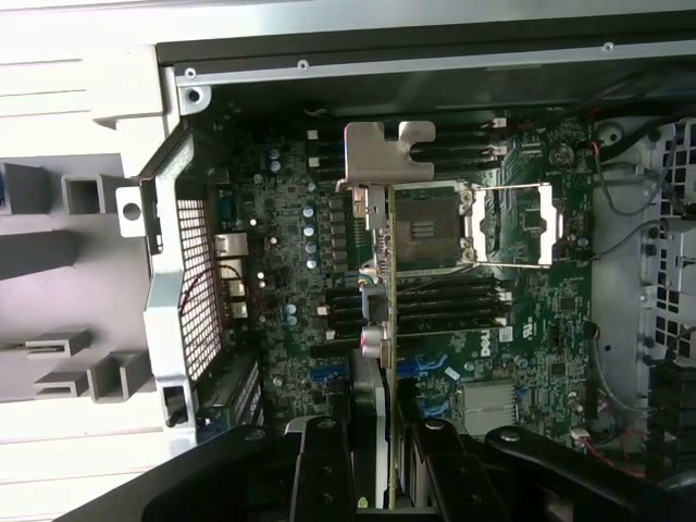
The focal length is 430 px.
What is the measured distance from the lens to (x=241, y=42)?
0.186 m

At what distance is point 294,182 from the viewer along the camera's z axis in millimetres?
342

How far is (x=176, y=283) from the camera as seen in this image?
0.210m

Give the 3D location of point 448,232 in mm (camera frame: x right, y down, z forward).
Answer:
(83, -28, 348)

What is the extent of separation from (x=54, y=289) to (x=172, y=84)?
26.6 cm

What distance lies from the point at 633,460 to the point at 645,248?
7.55 inches

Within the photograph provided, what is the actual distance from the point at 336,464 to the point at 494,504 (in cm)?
3.0

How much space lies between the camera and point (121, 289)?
1.201 feet

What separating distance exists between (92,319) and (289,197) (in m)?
0.203

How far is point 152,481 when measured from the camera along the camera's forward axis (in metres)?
0.082

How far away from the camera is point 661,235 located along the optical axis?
0.362 meters

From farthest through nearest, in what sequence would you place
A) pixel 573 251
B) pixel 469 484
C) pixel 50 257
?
pixel 573 251
pixel 50 257
pixel 469 484

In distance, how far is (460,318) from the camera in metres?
0.355

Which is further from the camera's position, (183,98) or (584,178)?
(584,178)

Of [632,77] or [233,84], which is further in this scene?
[632,77]

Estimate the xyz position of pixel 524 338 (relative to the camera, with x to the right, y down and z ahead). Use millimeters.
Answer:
(153, 62, 367)

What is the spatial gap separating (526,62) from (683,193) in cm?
24.0

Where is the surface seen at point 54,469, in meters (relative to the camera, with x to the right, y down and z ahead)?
(-0.267, 0.186, 0.388)

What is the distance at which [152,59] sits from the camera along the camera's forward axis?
0.185 m

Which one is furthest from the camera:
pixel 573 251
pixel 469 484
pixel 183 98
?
pixel 573 251

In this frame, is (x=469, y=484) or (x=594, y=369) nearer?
(x=469, y=484)

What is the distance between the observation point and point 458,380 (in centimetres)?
37.0

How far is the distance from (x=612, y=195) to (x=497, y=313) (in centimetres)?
14.3
